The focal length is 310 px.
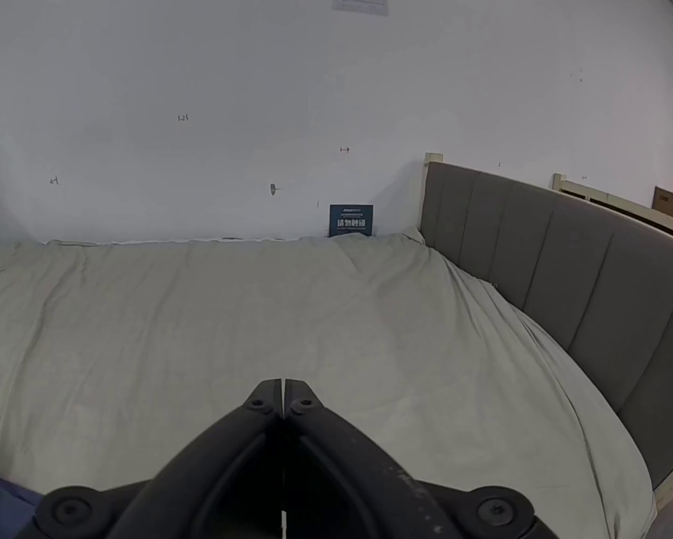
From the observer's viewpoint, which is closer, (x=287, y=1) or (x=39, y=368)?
(x=39, y=368)

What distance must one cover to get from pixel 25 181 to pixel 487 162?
212.4 centimetres

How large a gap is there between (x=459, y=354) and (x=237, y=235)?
0.93 meters

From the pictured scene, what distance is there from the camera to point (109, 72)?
782 mm

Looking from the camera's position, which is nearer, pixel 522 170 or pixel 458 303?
pixel 458 303

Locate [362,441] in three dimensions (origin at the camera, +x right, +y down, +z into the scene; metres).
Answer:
(0.008, 0.045, 0.073)

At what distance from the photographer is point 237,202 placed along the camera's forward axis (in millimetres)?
1109

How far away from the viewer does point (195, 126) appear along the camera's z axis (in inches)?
37.89

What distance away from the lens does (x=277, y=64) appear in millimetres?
932

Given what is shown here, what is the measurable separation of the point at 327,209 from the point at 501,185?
0.68m

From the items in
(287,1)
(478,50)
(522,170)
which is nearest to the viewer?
(287,1)

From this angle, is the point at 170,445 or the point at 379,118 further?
the point at 379,118

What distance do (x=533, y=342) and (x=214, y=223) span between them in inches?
43.37

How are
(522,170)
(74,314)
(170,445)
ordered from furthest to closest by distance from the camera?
(522,170) → (74,314) → (170,445)

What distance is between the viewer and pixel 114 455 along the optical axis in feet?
0.93

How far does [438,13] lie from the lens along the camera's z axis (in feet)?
3.09

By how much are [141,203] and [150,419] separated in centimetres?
96.9

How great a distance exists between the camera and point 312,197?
1.16m

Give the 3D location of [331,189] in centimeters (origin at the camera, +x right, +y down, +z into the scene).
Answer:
(-1.7, -31.0, 116.4)

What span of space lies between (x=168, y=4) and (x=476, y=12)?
1284mm

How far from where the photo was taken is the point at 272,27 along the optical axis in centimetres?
86.8

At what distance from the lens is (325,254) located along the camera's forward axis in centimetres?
98.8

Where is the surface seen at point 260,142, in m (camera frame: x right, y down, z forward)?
(-0.272, -0.467, 1.038)
